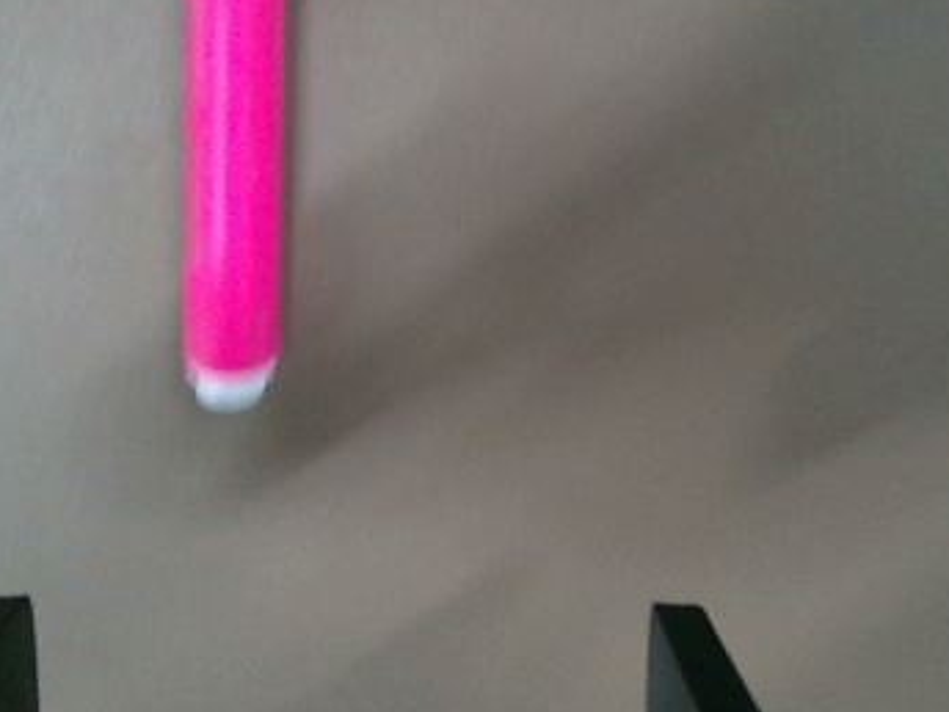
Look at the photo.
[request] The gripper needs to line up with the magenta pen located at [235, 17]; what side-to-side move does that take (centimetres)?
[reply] 1.8 cm to the left
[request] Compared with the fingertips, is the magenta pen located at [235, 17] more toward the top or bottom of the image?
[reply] top
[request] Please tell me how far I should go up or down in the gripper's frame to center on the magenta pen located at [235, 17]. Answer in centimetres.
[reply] 9.4 cm up
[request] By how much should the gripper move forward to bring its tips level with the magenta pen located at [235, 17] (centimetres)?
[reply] 1.4 cm
